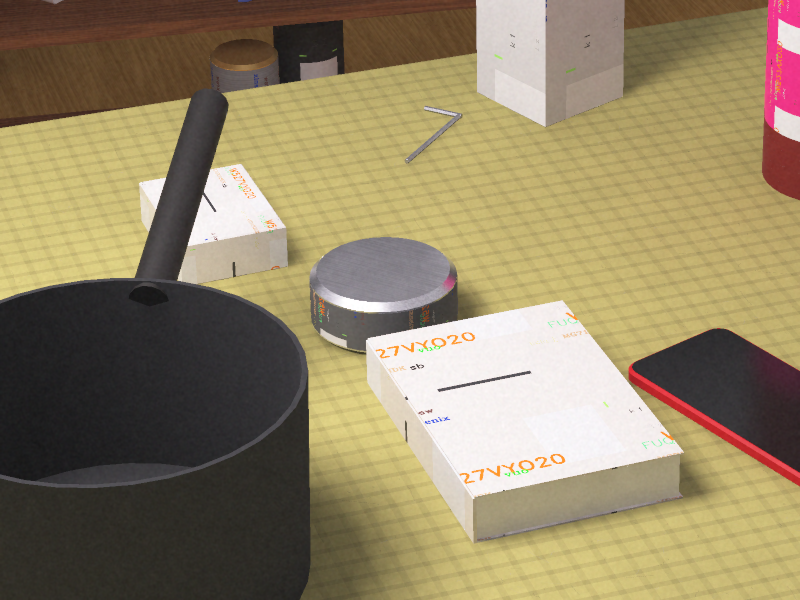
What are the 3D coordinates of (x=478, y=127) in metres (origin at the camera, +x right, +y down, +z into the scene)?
(0.051, -0.112, 2.034)

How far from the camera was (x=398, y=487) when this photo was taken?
5.467 ft

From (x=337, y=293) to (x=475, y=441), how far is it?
0.548ft

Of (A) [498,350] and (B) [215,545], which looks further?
(A) [498,350]

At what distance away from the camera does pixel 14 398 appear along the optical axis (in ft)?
5.392

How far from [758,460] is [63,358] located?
14.72 inches

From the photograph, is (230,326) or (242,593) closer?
(242,593)

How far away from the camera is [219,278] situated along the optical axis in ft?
6.117

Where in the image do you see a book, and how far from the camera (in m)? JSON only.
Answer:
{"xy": [522, 421], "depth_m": 1.667}

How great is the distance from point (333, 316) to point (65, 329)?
0.196 metres

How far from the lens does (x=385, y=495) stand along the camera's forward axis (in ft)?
5.446

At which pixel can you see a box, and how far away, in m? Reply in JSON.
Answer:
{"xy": [226, 228], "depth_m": 1.863}

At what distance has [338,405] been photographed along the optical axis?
68.50 inches

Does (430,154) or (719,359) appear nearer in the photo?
(719,359)

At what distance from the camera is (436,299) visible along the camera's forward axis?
1.777 metres

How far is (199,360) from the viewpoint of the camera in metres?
1.646

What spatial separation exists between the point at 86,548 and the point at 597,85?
681 millimetres

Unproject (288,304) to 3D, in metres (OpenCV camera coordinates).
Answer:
(-0.065, 0.003, 1.839)

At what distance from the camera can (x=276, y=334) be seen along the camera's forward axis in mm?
1596
